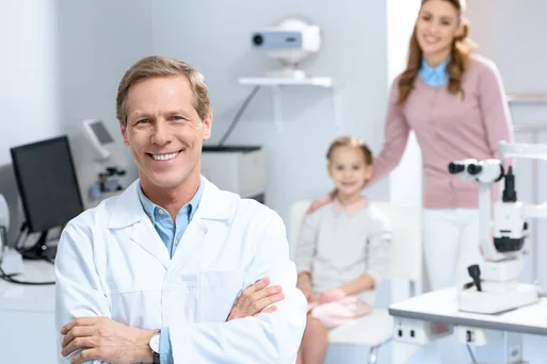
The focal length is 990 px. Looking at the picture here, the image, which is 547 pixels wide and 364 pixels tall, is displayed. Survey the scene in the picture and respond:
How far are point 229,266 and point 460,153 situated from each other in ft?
5.93

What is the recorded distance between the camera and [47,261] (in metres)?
3.29

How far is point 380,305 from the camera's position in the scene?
4.02 m

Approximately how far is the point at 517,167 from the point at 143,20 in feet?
6.27

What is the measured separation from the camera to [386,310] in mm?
3623

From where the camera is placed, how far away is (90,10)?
3852 mm

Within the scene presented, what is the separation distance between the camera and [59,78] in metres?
3.67

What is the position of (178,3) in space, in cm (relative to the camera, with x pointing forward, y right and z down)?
(422, -40, -76)

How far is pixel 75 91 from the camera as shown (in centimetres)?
376

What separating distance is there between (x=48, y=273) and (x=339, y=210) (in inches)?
42.7

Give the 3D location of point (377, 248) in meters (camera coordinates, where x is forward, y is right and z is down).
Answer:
(3.49, 0.37, 0.24)

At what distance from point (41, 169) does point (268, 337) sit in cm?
188

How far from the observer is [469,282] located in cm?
280

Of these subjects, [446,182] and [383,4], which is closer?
[446,182]

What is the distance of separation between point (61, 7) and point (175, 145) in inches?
88.3

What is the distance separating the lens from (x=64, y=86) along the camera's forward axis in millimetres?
3702

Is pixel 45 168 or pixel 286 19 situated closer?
pixel 45 168

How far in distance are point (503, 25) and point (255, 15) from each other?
142cm

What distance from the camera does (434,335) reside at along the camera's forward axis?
282 cm

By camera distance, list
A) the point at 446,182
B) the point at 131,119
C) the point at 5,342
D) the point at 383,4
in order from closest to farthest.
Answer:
the point at 131,119 → the point at 5,342 → the point at 446,182 → the point at 383,4

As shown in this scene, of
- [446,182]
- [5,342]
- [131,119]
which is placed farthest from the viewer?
[446,182]

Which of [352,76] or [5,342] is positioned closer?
[5,342]

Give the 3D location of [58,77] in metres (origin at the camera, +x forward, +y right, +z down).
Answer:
(3.67, -0.80, -0.39)
